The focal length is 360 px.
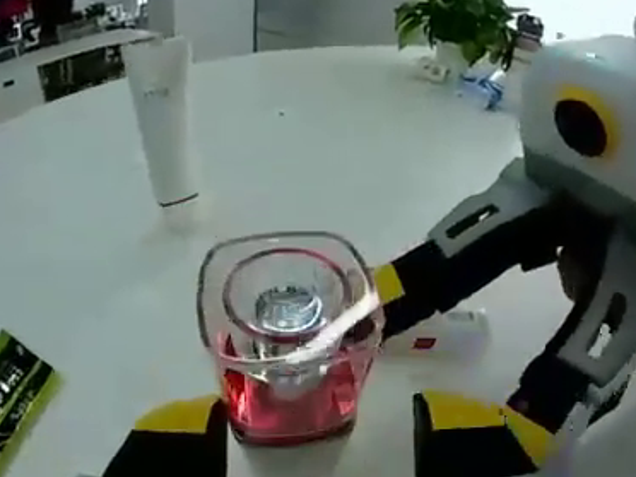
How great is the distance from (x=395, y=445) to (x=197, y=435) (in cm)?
16.0

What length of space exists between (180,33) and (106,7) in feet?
9.235

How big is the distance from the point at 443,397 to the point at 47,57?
264.6 cm

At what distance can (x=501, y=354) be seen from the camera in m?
0.249

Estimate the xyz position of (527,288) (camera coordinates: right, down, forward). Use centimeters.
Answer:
(20.4, 4.9, 30.8)

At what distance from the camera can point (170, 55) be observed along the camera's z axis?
0.816 feet

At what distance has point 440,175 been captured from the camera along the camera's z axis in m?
0.473

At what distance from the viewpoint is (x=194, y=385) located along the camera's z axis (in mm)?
217

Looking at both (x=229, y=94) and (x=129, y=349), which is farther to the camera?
(x=229, y=94)

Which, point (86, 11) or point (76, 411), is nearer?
point (76, 411)

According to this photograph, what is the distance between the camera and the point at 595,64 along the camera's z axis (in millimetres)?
79

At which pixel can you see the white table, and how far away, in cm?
(60, 262), 29.3 cm

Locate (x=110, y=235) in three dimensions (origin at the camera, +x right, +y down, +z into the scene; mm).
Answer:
(-216, -3, 331)

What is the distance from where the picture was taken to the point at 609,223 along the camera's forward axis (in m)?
0.109

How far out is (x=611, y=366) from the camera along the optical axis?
8.5 cm

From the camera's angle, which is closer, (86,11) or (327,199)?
(327,199)

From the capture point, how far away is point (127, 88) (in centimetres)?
76.8

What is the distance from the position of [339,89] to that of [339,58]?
38.3cm

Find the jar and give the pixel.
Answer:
(286,344)
